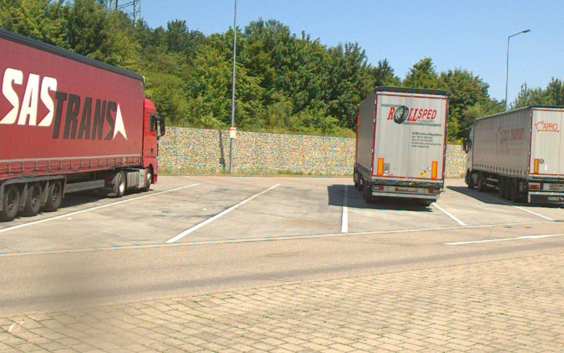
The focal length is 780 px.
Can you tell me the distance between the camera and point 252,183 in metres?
39.4

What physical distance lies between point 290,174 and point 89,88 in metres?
28.5

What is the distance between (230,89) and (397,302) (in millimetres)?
45307

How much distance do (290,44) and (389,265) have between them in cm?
4723

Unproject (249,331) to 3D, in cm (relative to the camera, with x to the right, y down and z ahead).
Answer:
(-27, 125, 668)

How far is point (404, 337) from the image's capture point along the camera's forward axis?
654 centimetres

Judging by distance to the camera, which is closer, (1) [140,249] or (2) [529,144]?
(1) [140,249]

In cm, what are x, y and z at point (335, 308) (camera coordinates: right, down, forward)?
(54, 126, 776)

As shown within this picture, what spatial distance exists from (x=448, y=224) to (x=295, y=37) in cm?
3757

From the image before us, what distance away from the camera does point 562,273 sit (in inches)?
413

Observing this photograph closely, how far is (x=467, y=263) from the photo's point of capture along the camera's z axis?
11.2m

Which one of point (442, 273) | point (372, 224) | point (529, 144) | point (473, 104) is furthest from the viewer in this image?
point (473, 104)

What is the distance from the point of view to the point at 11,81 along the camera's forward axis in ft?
58.3

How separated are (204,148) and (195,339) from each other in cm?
4194

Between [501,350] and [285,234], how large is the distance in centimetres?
1200

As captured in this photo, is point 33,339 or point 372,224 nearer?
point 33,339

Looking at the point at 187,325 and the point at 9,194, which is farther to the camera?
the point at 9,194

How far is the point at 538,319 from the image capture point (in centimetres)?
732

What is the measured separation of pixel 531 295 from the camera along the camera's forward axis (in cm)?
876

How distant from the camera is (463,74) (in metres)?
72.5

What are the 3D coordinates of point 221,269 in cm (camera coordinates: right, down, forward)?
(-88, 129, 1153)

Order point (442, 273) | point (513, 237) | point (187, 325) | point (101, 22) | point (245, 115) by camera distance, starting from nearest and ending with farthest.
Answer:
1. point (187, 325)
2. point (442, 273)
3. point (513, 237)
4. point (101, 22)
5. point (245, 115)

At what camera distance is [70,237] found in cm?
1607
